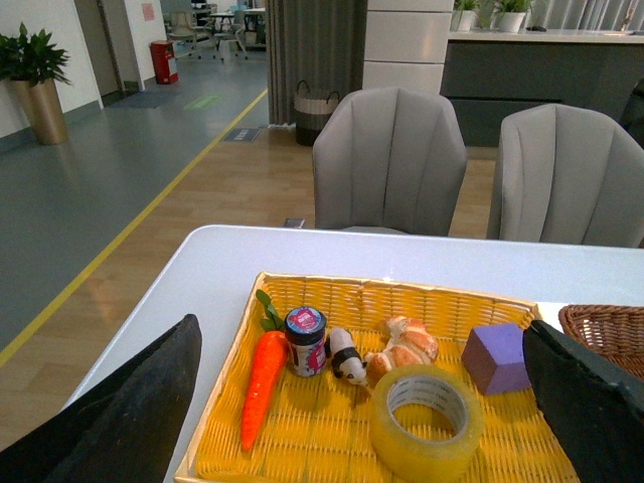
> Range to the tape @ <418, 456>?
37.0 centimetres
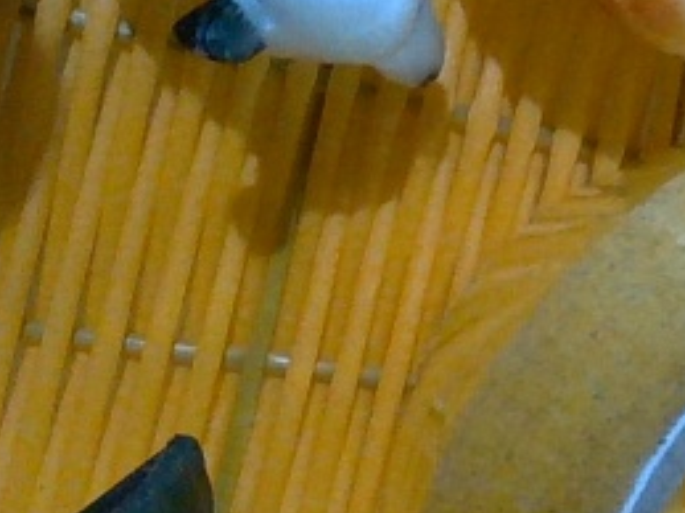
> Range to the point at <17, 191>?
13.5 centimetres
